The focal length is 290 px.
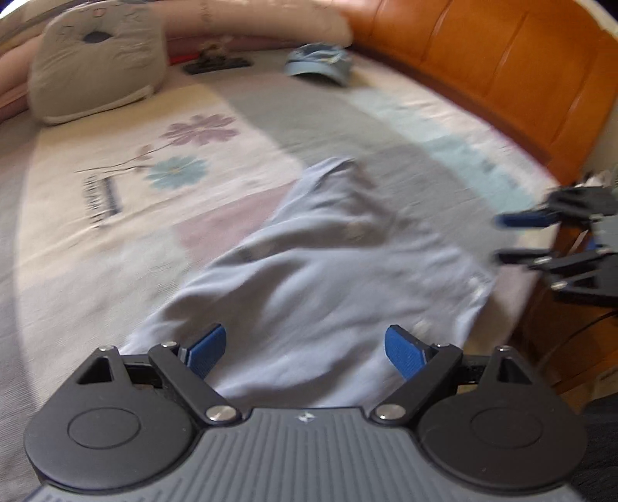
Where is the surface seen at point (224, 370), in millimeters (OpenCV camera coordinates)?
(-50, 68, 164)

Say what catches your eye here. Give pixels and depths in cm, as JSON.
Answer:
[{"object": "blue cap", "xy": [320, 66], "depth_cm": 55.7}, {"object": "grey cushion", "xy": [97, 61], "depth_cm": 32.3}, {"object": "orange wooden headboard", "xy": [501, 69], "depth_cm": 57.7}, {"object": "patterned flower sheet", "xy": [134, 163], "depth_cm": 29.5}]

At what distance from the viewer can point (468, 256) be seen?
267 mm

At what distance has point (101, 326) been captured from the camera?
0.17m

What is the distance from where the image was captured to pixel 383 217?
279mm

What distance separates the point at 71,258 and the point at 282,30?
875mm

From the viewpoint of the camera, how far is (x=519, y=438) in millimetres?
41

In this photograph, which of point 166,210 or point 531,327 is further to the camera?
point 531,327

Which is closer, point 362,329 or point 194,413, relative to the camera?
point 194,413

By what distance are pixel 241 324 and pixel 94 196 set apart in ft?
0.76

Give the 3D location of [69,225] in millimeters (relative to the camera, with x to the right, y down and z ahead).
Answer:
(-240, -35, 217)

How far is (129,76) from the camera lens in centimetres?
36.3

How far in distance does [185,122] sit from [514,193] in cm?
59.1

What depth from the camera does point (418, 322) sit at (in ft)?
0.69

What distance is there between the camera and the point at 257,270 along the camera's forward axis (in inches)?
8.07

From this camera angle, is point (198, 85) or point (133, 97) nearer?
point (133, 97)

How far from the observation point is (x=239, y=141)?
0.35m

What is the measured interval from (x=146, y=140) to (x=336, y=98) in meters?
0.38
